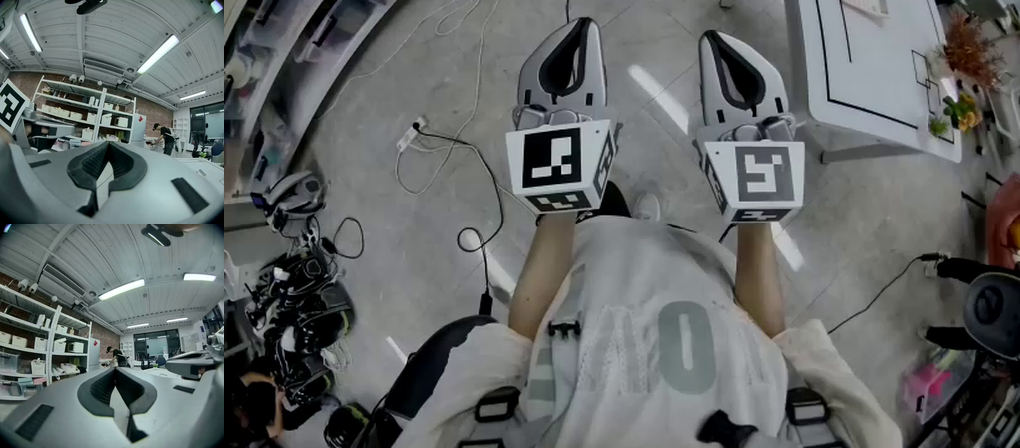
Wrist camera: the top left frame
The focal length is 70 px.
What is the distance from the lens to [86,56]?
1604 millimetres

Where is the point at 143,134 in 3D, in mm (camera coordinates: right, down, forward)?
(1001, 725, 1962)

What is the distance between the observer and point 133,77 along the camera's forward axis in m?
2.25

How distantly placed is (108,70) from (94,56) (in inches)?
24.82

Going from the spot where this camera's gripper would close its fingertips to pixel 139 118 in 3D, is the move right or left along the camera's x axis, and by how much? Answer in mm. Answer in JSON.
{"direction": "right", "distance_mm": 879}

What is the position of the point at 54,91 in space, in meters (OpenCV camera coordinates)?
(-1.791, -0.620, 1.596)

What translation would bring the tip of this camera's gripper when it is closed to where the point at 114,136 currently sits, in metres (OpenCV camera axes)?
(0.094, 0.648, 1.726)

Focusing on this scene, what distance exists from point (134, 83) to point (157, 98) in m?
1.40

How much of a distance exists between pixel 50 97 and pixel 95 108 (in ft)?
4.36

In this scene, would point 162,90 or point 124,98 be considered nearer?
point 124,98

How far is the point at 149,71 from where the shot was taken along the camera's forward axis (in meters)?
1.80

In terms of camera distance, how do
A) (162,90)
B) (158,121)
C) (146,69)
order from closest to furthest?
(146,69)
(162,90)
(158,121)

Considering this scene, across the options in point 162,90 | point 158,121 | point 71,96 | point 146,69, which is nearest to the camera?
point 146,69

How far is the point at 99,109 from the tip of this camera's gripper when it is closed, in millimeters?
1547

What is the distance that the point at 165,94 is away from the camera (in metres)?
2.69

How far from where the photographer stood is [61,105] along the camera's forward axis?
1930mm

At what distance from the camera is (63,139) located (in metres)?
1.33

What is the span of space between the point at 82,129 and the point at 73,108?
0.95 metres

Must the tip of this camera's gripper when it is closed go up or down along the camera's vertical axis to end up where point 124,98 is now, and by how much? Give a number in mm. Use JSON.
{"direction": "up", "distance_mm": 434}

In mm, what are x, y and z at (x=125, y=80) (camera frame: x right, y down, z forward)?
(500, -1134, 2197)

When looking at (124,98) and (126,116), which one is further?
(126,116)

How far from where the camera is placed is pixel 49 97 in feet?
4.51

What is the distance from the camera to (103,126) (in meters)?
1.61

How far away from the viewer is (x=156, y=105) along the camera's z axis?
10.259 feet

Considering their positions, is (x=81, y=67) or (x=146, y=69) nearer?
(x=146, y=69)

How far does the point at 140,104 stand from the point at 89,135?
2410 millimetres

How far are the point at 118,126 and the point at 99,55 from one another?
213.7 cm
